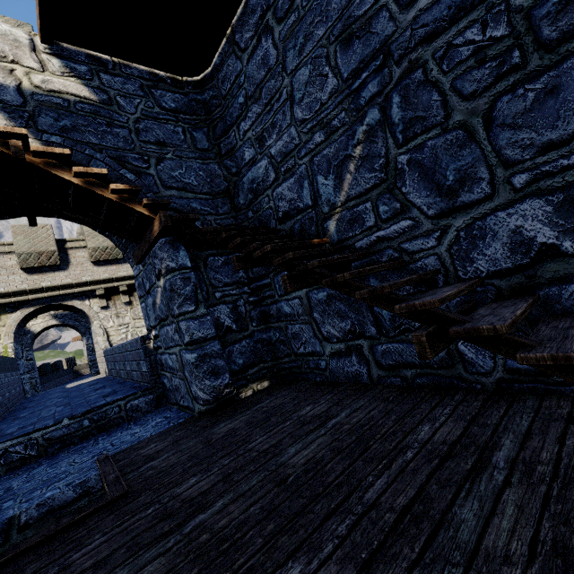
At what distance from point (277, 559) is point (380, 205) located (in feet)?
10.4

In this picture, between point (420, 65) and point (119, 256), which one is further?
point (119, 256)

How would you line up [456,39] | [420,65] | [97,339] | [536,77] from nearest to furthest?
[536,77] → [456,39] → [420,65] → [97,339]

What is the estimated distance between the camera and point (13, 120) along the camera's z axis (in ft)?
12.2

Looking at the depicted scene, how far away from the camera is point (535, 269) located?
7.70ft

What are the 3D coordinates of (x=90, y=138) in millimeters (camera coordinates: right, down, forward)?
(-2902, -2188, 4230)

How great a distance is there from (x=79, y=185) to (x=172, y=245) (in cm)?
137

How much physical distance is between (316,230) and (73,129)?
377 centimetres

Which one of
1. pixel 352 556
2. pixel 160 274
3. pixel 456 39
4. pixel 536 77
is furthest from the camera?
pixel 160 274

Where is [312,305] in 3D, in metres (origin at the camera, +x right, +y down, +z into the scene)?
(0.39, 0.28, 4.41)

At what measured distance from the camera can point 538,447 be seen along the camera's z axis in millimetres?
1848

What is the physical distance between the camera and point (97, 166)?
13.5 feet

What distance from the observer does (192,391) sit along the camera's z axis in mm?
4445

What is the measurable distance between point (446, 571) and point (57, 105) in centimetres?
617

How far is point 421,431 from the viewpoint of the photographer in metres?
2.39

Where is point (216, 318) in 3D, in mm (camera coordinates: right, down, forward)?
(-1182, 535, 4820)

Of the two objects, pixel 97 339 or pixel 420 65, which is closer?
pixel 420 65

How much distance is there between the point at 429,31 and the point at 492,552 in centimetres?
378

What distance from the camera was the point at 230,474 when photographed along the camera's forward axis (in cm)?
255

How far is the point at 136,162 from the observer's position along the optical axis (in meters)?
4.57

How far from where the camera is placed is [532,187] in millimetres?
2275

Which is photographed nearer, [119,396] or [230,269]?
[230,269]

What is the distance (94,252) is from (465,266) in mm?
15352
